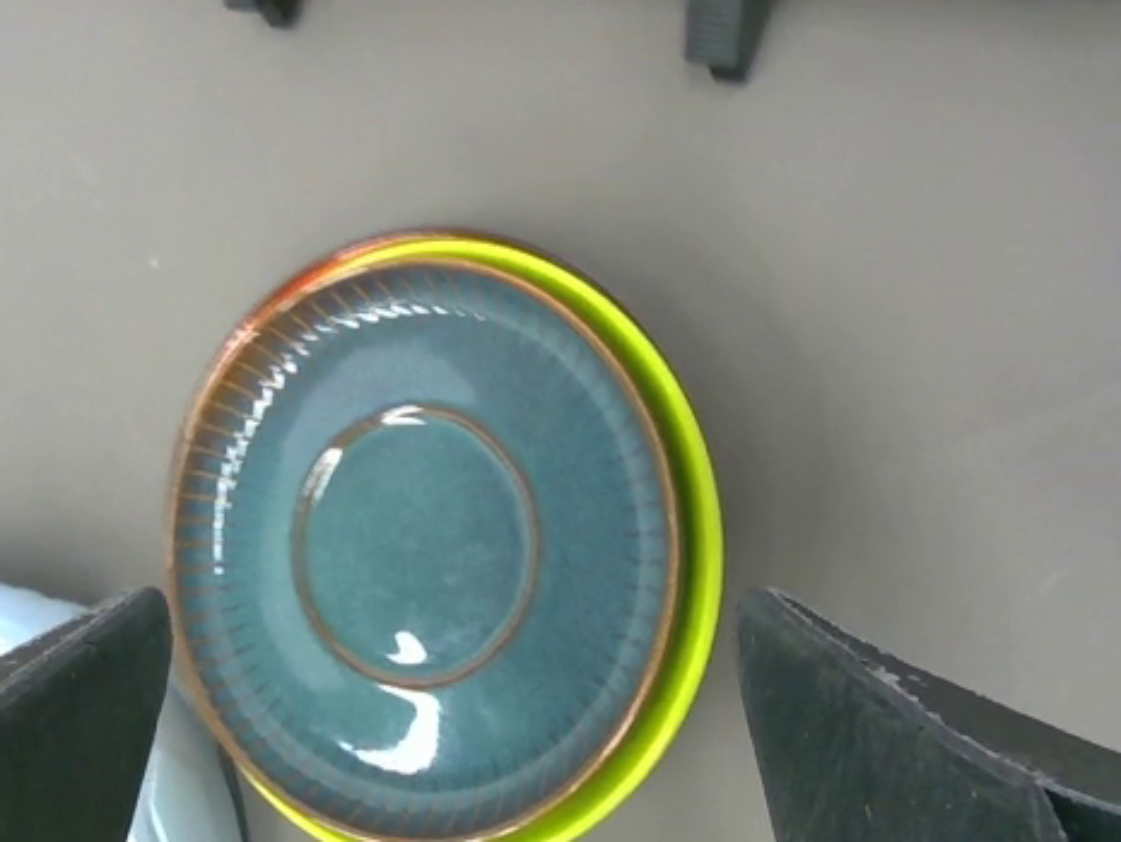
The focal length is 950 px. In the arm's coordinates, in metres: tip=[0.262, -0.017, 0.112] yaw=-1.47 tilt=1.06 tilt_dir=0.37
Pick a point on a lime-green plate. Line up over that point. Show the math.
Lime-green plate: at (664, 710)
Going straight down, the gripper lands at: (595, 604)
Error right in the picture ~ 0.014 m
Error up in the picture ~ -0.023 m
Picture right, in the arm's axes = (cos(yaw), sin(yaw)) = (cos(-1.47), sin(-1.47)) = (0.101, -0.995)
Picture up, in the arm's axes = (-sin(yaw), cos(yaw)) = (0.995, 0.101)
Move = error right * picture right + error up * picture up = 0.014 * (0.101, -0.995) + (-0.023) * (0.995, 0.101) = (-0.021, -0.016) m
Target = tip + move = (0.262, -0.017) + (-0.021, -0.016) = (0.241, -0.033) m
Length of the move = sqrt((-0.021)**2 + (-0.016)**2) = 0.026 m
Lined up before the move (within 0.02 m)? 0.026 >= 0.02, so no
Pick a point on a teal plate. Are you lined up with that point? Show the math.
Teal plate: at (430, 519)
Going straight down, the gripper lands at: (595, 604)
Error right in the picture ~ -0.043 m
Error up in the picture ~ 0.020 m
Picture right, in the arm's axes = (cos(yaw), sin(yaw)) = (cos(-1.47), sin(-1.47)) = (0.101, -0.995)
Picture up, in the arm's axes = (-sin(yaw), cos(yaw)) = (0.995, 0.101)
Move = error right * picture right + error up * picture up = -0.043 * (0.101, -0.995) + 0.020 * (0.995, 0.101) = (0.016, 0.045) m
Target = tip + move = (0.262, -0.017) + (0.016, 0.045) = (0.278, 0.028) m
Length of the move = sqrt(0.016**2 + 0.045**2) = 0.048 m
Lined up (within 0.02 m)? 0.048 >= 0.02, so no
